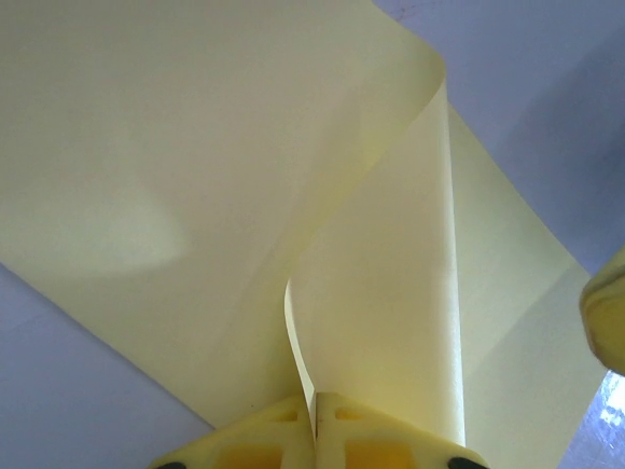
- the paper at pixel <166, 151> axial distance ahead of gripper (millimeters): 18
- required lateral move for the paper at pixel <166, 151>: left
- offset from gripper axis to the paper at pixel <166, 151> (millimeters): left 31, up 54
